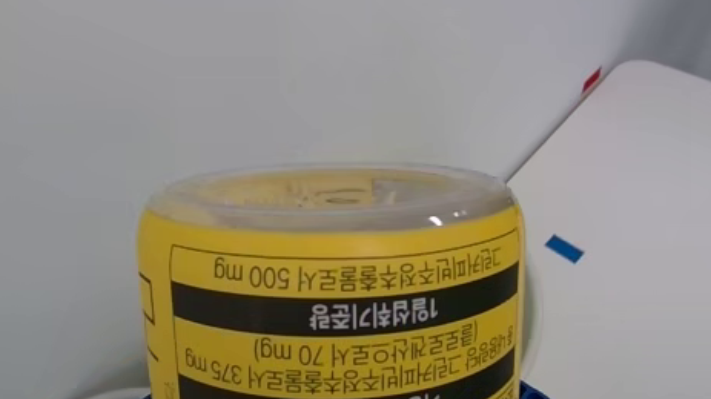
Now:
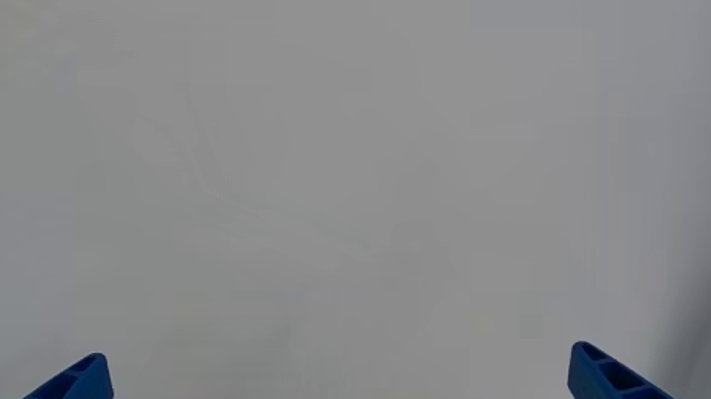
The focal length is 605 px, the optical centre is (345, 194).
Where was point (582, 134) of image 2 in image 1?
out of view
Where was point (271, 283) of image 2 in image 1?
out of view
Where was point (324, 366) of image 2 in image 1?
out of view
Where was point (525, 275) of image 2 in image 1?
out of view
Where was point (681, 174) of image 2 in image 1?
out of view
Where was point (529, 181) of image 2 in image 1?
out of view
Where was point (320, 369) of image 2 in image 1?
out of view
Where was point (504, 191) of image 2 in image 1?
out of view
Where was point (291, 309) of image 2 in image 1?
out of view
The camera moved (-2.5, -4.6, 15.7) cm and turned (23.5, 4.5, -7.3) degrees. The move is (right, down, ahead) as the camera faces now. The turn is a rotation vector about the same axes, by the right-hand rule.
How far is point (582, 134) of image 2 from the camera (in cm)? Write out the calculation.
Same point in image 1: out of view, so can't triangulate
Estimated depth: about 33.8 cm
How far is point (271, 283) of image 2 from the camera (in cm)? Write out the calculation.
Same point in image 1: out of view, so can't triangulate
Estimated depth: about 20.2 cm
